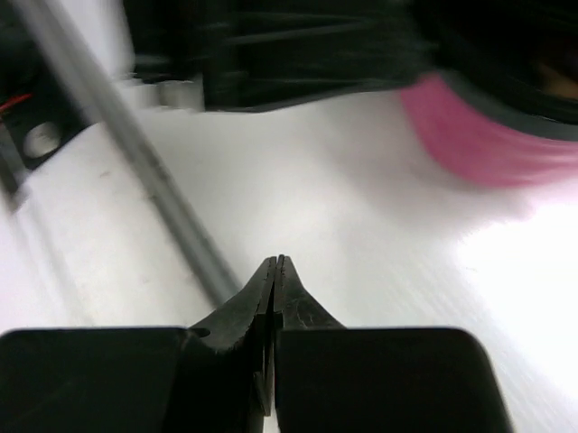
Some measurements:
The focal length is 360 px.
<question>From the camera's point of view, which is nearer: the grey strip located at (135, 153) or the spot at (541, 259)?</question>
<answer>The spot at (541, 259).</answer>
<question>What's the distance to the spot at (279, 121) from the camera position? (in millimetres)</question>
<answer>265 mm.</answer>
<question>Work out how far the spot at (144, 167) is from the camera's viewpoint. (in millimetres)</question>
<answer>283 mm.</answer>
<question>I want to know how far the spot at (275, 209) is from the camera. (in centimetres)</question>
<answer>25.4 cm.</answer>
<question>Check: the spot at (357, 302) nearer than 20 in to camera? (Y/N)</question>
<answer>Y.</answer>
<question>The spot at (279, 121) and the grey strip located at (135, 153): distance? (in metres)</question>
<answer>0.120 m.</answer>
